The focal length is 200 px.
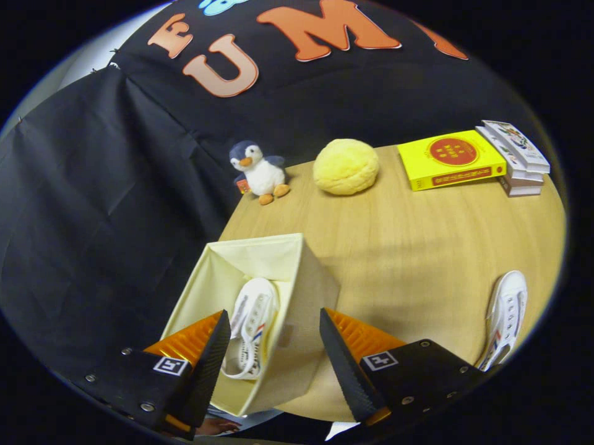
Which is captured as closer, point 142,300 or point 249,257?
point 249,257

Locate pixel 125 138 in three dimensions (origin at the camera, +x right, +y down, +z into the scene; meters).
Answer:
(-0.714, -0.435, 0.564)

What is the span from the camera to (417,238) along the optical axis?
0.331 meters

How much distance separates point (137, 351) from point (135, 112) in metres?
1.053

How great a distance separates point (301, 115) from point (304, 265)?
645 mm

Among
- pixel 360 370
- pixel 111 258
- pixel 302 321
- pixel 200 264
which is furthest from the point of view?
pixel 111 258

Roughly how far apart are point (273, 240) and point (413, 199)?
0.321m

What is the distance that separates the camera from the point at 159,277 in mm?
693

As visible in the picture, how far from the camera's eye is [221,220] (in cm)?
97.8

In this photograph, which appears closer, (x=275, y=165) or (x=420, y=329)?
(x=420, y=329)

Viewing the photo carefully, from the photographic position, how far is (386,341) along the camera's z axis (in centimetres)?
8.9

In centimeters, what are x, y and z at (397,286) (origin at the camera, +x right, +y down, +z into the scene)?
(17.1, 11.8, 29.5)

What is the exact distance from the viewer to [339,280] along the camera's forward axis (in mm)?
355

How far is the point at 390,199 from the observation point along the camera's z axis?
420 mm

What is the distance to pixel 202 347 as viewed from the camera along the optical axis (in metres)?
0.083

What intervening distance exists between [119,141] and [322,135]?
0.848 meters

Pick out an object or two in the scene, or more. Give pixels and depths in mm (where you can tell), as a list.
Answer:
- plush penguin (259,171): 561 mm
- yellow book (451,159)
- wooden table (425,247): 312 mm
- open cream fabric storage box (301,278): 215 mm
- round yellow cushion (346,166): 419 mm

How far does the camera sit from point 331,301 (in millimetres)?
298
